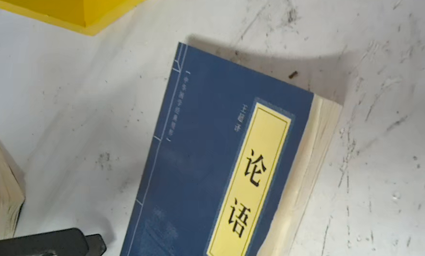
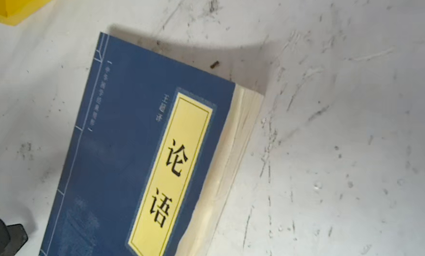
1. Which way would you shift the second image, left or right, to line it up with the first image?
right
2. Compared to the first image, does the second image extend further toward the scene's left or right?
right
